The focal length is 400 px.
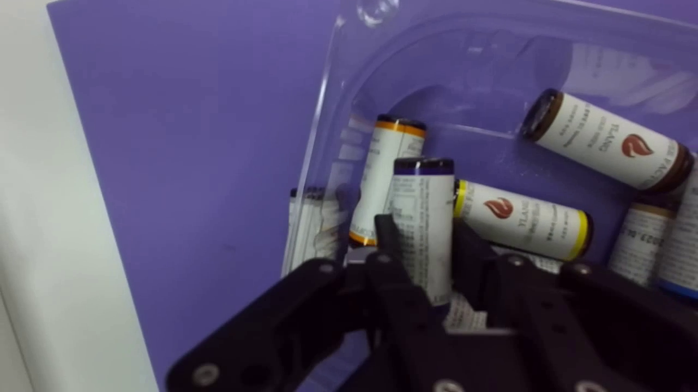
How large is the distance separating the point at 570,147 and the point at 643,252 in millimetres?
54

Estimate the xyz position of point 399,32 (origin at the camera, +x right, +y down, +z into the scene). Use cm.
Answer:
(1.7, -5.7, 13.7)

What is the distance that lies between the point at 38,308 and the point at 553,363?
0.278 metres

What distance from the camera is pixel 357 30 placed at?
13.8 cm

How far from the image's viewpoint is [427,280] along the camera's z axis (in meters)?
0.160

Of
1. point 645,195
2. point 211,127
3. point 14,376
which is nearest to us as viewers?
point 645,195

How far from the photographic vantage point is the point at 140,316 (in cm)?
22.8

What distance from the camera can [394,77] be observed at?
0.196 m

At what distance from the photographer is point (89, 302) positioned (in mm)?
232

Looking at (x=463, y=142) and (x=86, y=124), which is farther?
(x=86, y=124)

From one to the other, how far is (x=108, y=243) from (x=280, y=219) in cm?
10.2

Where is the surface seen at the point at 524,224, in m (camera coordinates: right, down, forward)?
(0.075, 0.011, 0.173)

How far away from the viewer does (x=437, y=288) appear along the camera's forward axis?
0.160m

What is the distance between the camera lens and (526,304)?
98 millimetres

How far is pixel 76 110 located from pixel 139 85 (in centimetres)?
4.1

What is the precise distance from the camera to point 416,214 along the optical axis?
0.159m

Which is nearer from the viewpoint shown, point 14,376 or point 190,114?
point 190,114

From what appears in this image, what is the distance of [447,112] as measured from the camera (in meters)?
0.194

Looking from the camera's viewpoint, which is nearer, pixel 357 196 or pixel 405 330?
pixel 405 330

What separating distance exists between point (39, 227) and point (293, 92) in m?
0.168

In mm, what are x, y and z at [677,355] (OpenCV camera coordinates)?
(77, 37, 94)

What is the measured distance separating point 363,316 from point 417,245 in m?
0.047

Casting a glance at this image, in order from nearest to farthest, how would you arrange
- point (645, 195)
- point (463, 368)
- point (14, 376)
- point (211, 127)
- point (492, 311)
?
point (463, 368), point (492, 311), point (645, 195), point (211, 127), point (14, 376)
